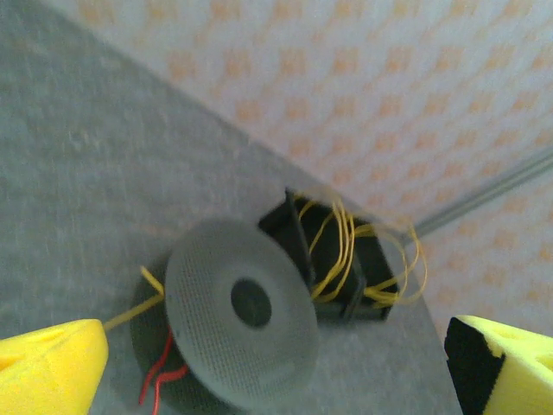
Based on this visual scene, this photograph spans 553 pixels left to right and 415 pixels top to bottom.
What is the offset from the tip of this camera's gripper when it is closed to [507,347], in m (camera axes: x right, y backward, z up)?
(0.048, 0.023, 0.006)

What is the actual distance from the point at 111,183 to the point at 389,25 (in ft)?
1.605

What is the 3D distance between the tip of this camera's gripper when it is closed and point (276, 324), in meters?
0.277

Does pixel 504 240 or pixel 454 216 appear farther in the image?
pixel 454 216

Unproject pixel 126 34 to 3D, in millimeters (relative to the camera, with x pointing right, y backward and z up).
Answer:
(-225, -520, 269)

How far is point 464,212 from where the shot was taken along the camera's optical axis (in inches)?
35.70

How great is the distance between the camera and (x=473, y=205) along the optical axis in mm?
892

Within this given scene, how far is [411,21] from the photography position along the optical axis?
548 mm

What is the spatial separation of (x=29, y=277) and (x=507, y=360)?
0.332m

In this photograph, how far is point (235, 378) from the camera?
0.289 meters

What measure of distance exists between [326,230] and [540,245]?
550mm

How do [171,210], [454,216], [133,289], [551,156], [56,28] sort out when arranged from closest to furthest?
[133,289] < [171,210] < [56,28] < [551,156] < [454,216]

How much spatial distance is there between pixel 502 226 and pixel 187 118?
78.9cm

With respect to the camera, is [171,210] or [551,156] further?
[551,156]

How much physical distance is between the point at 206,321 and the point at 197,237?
83 millimetres

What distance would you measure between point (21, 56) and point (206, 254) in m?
0.327

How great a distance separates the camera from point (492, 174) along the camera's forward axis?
85.3cm

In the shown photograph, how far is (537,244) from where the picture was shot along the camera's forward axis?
0.769m

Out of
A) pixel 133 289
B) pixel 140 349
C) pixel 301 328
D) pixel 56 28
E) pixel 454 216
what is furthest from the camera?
pixel 454 216

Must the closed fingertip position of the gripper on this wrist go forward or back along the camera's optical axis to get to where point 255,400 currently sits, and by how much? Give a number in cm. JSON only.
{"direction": "forward", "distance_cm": 19.6}

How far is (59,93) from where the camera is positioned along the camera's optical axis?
0.407 m

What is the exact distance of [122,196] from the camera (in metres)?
0.391

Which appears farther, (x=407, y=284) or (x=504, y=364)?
(x=407, y=284)

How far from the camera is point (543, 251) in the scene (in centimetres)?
75.6

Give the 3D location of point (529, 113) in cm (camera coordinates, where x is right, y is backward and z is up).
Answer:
(54.7, -71.7, 20.1)

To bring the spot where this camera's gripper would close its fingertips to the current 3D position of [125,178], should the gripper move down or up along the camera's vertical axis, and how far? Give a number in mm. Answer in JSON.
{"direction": "up", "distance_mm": 71}

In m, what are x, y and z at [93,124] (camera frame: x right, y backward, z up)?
(-0.221, -0.418, 0.104)
